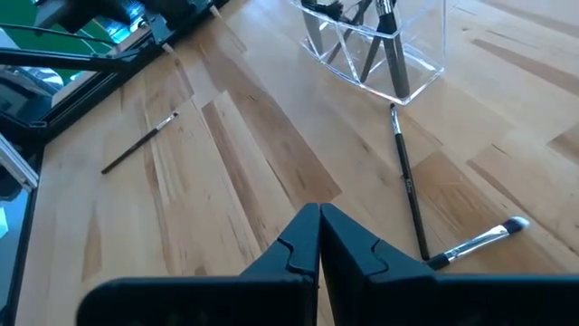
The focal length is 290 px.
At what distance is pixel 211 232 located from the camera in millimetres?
285

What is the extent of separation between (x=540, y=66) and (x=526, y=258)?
0.506ft

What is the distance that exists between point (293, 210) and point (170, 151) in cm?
20.4

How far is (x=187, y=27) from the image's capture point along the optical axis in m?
0.510

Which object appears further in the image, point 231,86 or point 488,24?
point 231,86

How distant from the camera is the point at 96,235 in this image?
35.3cm

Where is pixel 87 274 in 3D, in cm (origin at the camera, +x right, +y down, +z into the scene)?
(-23.3, 12.4, 32.6)

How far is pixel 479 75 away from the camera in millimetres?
248

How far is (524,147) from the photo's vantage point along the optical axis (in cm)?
20.6

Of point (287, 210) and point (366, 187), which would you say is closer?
point (366, 187)

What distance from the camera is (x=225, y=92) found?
1.274 feet

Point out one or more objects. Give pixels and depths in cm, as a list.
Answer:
- dark brush [408, 184]: 22.6 cm

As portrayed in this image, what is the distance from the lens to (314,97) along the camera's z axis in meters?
0.317

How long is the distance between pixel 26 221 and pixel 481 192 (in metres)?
0.583

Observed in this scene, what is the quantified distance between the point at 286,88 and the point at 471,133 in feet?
0.649

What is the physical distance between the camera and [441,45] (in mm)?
280

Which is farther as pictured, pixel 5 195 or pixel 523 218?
pixel 5 195

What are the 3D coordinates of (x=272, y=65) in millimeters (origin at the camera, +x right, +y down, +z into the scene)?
(-29, -124, 375)
